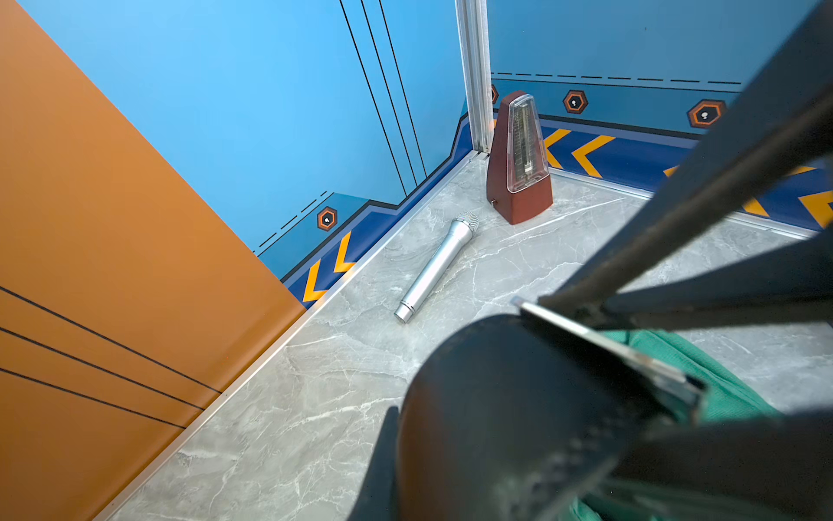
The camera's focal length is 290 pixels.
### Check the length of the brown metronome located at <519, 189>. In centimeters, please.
roughly 20.6 centimeters

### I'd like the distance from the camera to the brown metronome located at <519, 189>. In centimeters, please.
roughly 52.7 centimeters

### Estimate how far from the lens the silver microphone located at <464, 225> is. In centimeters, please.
roughly 54.3 centimeters

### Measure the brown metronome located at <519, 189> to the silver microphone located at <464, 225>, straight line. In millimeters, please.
roughly 114 millimeters

